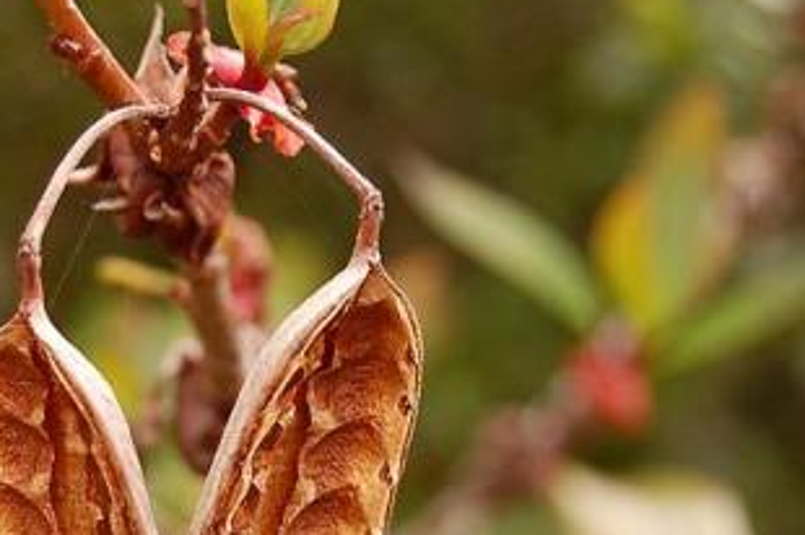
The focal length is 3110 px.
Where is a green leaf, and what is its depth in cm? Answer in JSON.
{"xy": [668, 216], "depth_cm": 31.2}
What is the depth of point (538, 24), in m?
0.39
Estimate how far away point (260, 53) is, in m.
0.21
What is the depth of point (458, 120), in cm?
39.5
